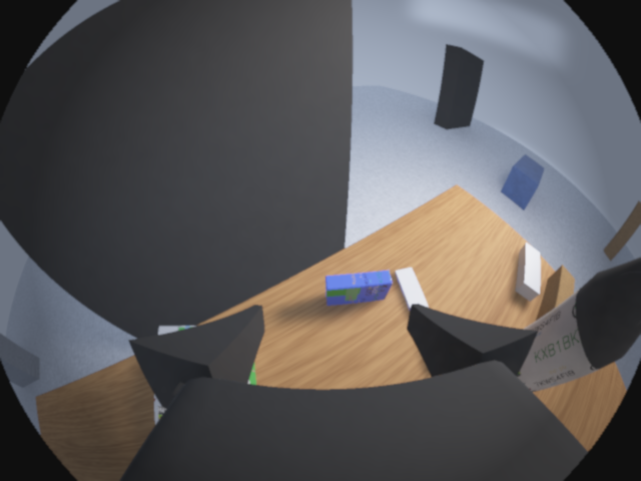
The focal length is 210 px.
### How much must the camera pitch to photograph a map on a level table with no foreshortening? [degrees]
41

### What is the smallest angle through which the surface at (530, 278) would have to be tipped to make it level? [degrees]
1

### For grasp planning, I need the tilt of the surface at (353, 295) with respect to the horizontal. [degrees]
90

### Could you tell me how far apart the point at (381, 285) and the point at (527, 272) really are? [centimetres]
20

